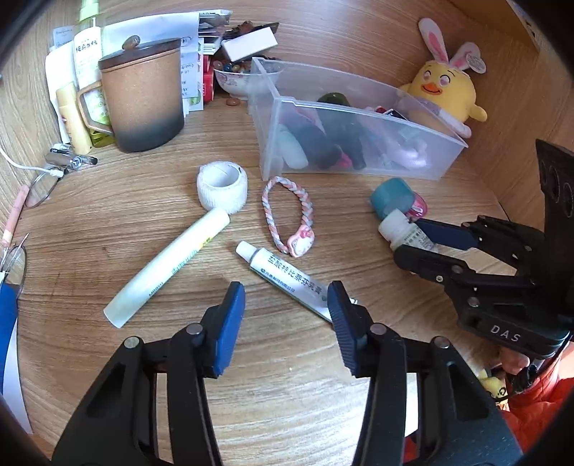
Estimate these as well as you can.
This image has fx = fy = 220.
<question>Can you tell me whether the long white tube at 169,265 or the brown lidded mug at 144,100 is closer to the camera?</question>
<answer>the long white tube</answer>
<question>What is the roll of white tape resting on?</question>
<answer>The wooden table</answer>
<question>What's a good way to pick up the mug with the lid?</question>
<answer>Grip it by its side handle and keep it upright in case there is liquid inside.</answer>
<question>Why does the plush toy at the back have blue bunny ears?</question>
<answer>The plush toy's bunny ears are pink, not blue.</answer>
